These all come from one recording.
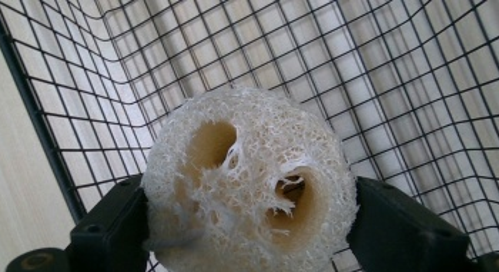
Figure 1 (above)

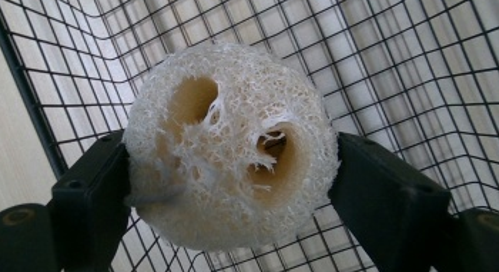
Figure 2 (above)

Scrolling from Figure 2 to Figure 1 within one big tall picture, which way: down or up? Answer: up
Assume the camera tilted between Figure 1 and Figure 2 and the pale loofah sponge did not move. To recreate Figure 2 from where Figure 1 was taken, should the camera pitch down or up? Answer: down
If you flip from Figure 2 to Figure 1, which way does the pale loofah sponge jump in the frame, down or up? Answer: down
